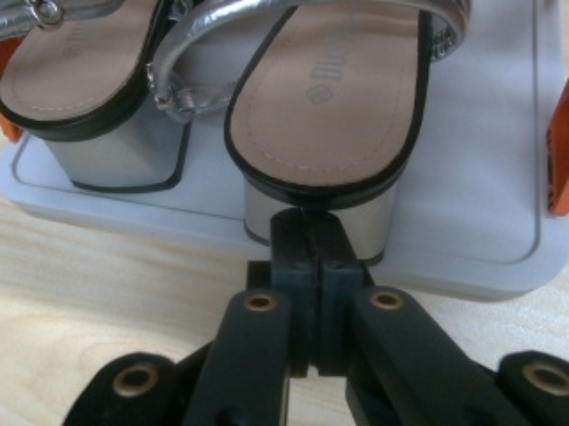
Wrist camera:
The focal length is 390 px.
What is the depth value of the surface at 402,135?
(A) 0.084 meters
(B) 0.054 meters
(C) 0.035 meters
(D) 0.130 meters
A
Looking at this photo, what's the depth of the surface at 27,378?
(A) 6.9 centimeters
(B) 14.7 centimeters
B
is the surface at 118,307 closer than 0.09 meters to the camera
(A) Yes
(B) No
B
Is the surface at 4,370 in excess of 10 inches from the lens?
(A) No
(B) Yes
A
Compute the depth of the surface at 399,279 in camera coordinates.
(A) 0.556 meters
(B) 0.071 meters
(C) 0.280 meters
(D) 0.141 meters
D
